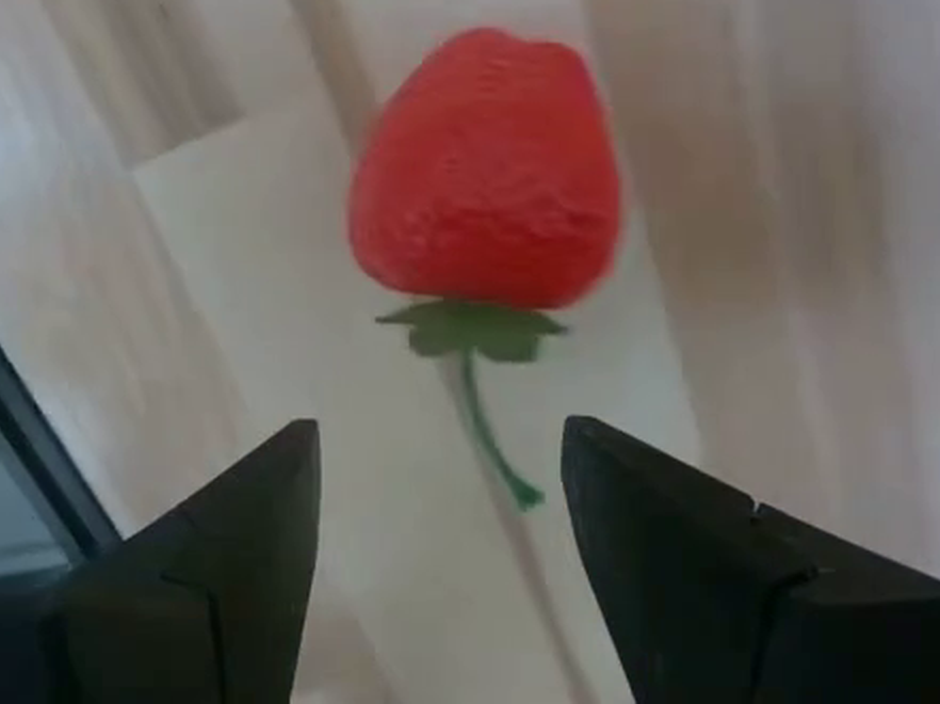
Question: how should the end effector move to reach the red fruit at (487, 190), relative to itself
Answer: 0.3 cm right; 4.1 cm up; 0.8 cm back

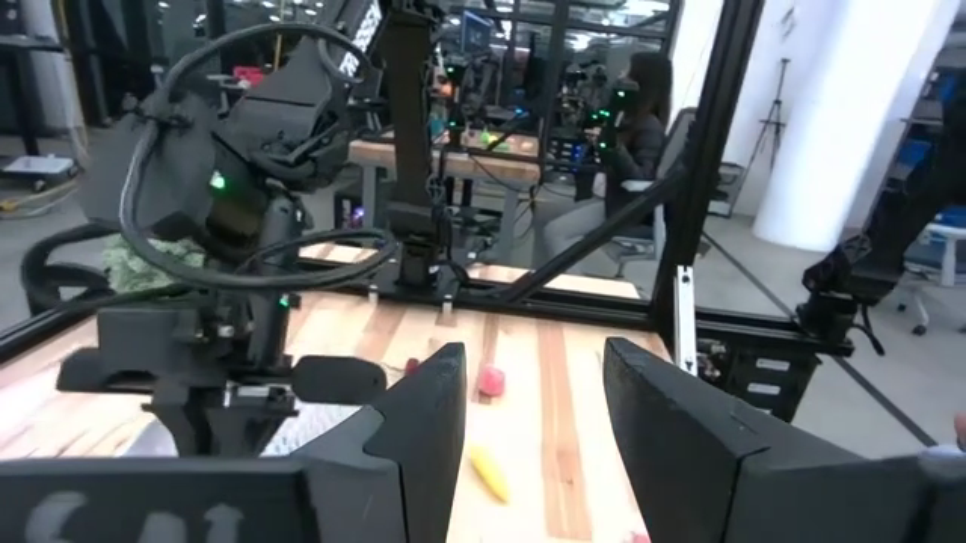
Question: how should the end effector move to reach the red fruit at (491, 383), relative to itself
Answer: 0.8 cm left; 23.2 cm down; 35.7 cm forward

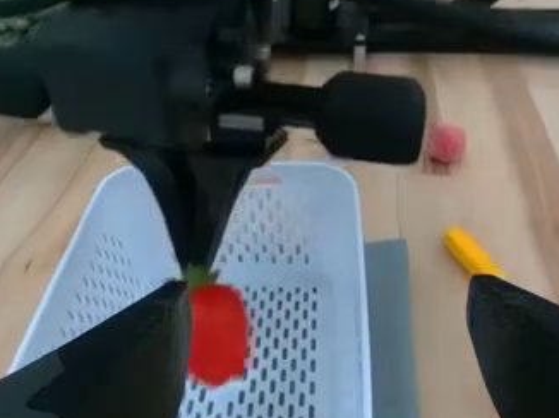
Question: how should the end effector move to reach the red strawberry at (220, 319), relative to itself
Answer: 3.4 cm left; 6.7 cm down; 10.3 cm forward

